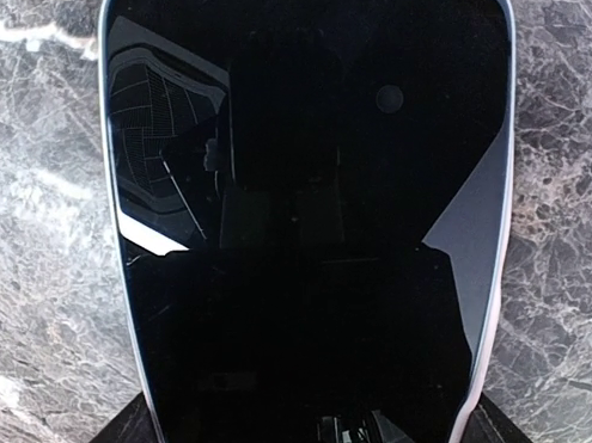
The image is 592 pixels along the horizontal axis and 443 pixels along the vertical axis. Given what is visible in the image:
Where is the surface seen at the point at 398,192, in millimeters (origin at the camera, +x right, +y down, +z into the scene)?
(21, -6, 82)

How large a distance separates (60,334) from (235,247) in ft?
0.188

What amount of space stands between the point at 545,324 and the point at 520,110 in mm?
56

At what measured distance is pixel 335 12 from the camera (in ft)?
0.243

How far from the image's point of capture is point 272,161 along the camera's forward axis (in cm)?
8.0

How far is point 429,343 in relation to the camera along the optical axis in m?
0.088

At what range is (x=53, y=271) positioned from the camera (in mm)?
91

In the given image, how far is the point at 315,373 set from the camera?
8.9cm

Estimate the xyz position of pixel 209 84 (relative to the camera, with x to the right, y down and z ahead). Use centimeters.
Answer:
(-1.7, -2.7, 7.7)

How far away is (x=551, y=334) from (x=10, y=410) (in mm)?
165

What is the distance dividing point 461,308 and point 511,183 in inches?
1.23

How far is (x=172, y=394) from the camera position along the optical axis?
0.300ft

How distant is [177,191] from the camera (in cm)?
8.2

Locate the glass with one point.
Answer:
(306,221)

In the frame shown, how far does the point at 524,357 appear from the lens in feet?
0.310
